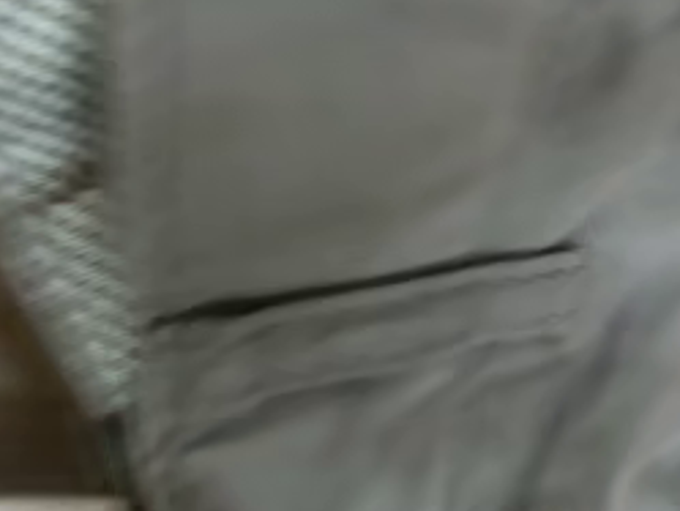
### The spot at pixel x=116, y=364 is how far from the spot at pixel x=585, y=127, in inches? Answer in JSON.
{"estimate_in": 2.2}

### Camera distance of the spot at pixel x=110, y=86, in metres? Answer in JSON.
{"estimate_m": 0.084}

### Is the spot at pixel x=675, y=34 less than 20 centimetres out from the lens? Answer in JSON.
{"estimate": true}

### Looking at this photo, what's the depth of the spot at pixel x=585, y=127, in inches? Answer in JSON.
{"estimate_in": 3.9}

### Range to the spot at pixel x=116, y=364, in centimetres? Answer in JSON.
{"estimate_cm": 9.6}

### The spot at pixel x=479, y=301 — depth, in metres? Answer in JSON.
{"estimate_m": 0.104}

